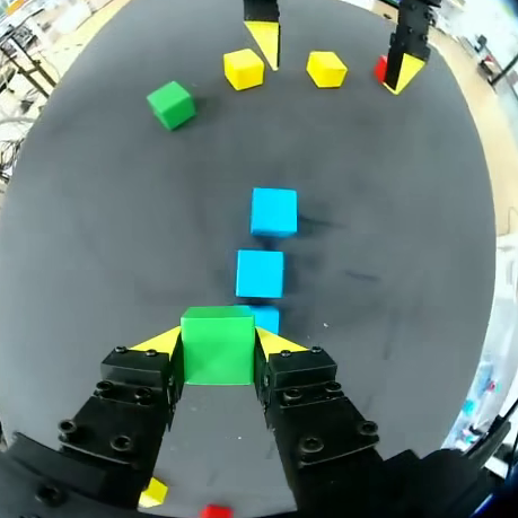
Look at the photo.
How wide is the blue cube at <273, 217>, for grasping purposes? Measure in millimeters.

approximately 31 mm

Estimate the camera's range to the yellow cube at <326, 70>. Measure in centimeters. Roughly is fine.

approximately 18 cm

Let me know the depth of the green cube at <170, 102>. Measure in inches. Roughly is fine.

approximately 7 in

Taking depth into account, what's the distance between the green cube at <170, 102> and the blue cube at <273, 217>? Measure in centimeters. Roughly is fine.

approximately 13 cm

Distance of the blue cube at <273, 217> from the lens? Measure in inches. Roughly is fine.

approximately 6 in

